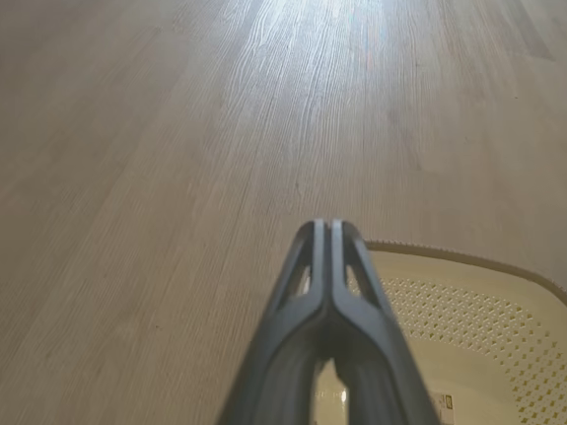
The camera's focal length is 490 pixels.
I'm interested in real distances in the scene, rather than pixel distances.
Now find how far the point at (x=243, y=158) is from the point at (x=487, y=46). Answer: About 31.5 in.
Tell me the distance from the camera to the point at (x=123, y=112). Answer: About 32.8 in.
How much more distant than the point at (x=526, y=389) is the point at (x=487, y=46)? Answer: About 26.2 in.
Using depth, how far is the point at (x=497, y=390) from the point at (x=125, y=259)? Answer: About 18.7 in.
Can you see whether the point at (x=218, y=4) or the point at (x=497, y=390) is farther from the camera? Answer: The point at (x=218, y=4).
